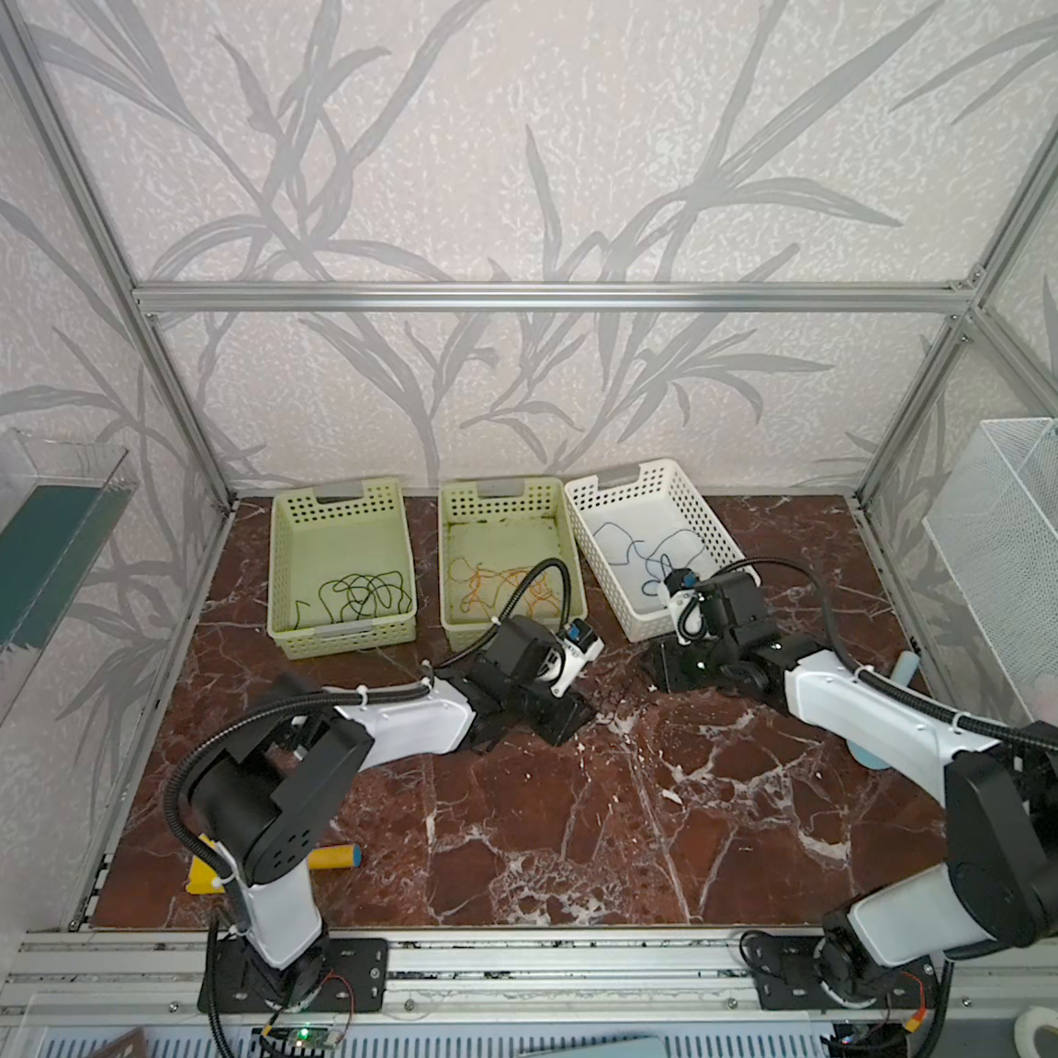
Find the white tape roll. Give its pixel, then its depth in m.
(1033, 1018), 0.718 m
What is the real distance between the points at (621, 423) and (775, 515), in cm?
32.6
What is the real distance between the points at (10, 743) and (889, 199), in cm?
127.2
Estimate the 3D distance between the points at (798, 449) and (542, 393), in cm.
48.3
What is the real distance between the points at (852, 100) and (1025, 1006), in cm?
104.1
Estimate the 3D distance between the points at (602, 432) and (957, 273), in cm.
56.0
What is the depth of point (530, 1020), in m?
0.729
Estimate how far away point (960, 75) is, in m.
0.784
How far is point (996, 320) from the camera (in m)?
0.951
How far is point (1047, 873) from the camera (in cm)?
44.4
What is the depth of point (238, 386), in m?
1.102
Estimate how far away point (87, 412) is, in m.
0.903
